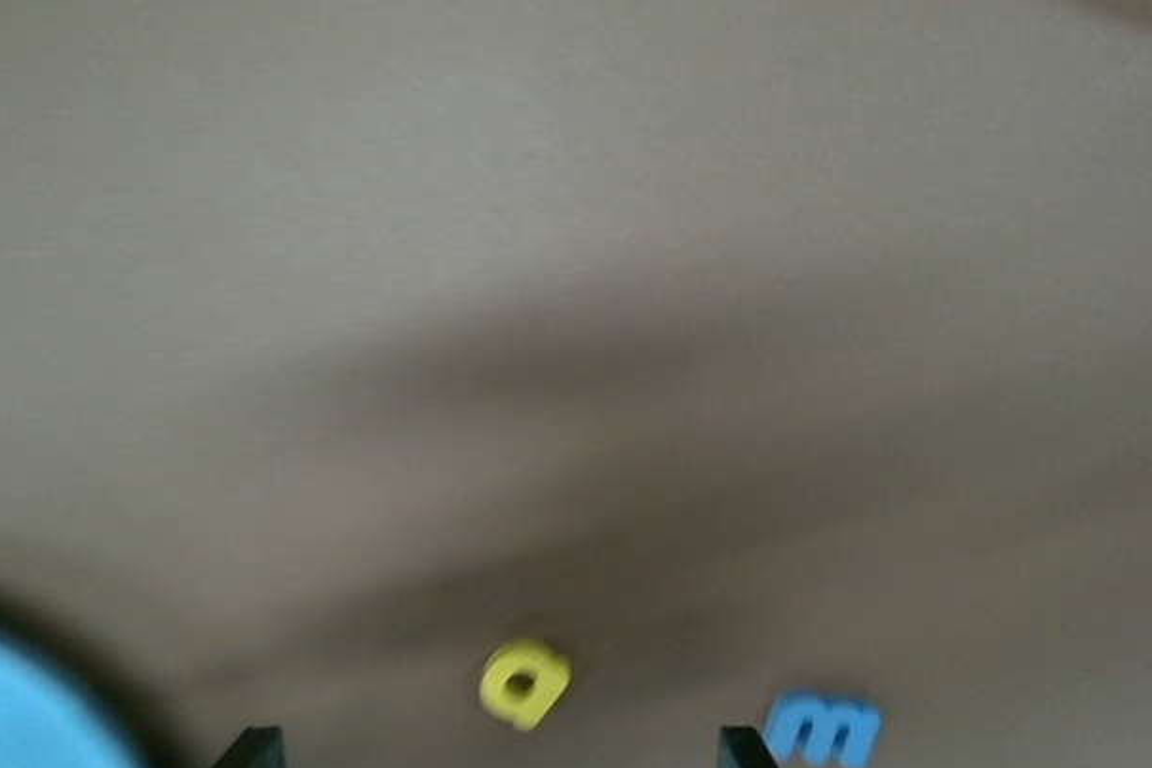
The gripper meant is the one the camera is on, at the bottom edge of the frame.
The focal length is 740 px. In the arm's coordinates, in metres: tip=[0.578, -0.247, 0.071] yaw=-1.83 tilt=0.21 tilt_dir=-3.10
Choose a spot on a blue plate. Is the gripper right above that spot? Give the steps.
Blue plate: pixel (12, 763)
Spot straight below the gripper: (501, 587)
Offset right in the image ≈ -0.159 m
Offset up in the image ≈ -0.048 m
Image right, in the arm's axes = (cos(yaw), sin(yaw)) = (cos(-1.83), sin(-1.83)) = (-0.256, -0.967)
Image up, in the arm's axes = (-sin(yaw), cos(yaw)) = (0.967, -0.256)
Move = offset right × image right + offset up × image up = -0.159 × (-0.256, -0.967) + (-0.048) × (0.967, -0.256) = (-0.006, 0.166) m
Goal = tip + move = (0.578, -0.247) + (-0.006, 0.166) = (0.572, -0.081) m
Length of the move = √((-0.006)² + 0.166²) = 0.166 m
Lined up (within 0.02 m)? 0.166 ≥ 0.02, so no
